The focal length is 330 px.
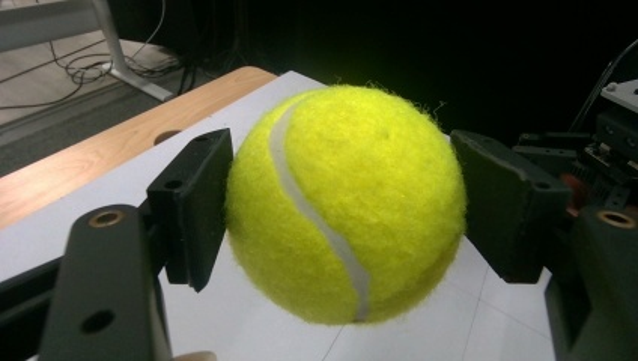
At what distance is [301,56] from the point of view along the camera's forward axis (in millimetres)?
1434

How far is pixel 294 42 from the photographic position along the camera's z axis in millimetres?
1411

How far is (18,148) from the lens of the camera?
1303mm

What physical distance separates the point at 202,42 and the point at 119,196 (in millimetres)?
1570

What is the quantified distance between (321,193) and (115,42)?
2.00 m

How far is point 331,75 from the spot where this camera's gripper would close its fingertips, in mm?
1354

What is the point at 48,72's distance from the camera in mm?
1734

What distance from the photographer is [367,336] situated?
0.868ft

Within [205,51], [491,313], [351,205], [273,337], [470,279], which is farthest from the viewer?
[205,51]

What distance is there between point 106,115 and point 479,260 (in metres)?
1.72

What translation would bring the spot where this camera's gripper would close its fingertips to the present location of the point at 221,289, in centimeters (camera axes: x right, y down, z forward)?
(-8.7, 9.8, 17.0)

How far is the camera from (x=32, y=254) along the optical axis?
27.8 centimetres

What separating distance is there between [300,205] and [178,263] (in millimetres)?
34

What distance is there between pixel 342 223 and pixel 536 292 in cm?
33.2

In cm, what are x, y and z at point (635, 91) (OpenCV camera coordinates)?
(23.4, -6.6, 24.0)

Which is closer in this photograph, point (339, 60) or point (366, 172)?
point (366, 172)

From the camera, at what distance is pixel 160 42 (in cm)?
178.1

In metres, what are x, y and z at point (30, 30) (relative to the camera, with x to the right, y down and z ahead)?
(-1.207, -0.629, 1.363)

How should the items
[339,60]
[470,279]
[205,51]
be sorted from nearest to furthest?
1. [470,279]
2. [339,60]
3. [205,51]

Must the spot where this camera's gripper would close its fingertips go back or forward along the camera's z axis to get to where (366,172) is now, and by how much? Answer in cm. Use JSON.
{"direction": "back", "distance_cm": 3.5}

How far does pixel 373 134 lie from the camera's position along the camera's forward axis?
0.08m

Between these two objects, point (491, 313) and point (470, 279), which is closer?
point (491, 313)

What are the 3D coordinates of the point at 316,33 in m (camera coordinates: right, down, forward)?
(-0.008, -0.598, 1.325)

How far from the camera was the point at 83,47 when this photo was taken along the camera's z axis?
1989 mm

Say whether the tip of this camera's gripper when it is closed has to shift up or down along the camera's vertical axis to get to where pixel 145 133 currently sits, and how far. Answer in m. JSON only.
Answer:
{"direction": "up", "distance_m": 0.061}

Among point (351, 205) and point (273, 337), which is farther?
point (273, 337)

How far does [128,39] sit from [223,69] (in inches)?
30.21
